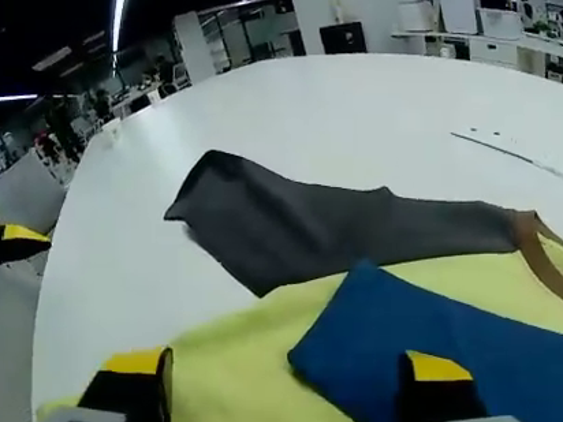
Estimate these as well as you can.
the surface at (90, 52) camera distance (metres) ... 4.29
farther one between the surface at (401, 6) and the surface at (499, 257) ... surface at (401, 6)
lens-to-surface at (264, 187) distance (metres) ... 0.29
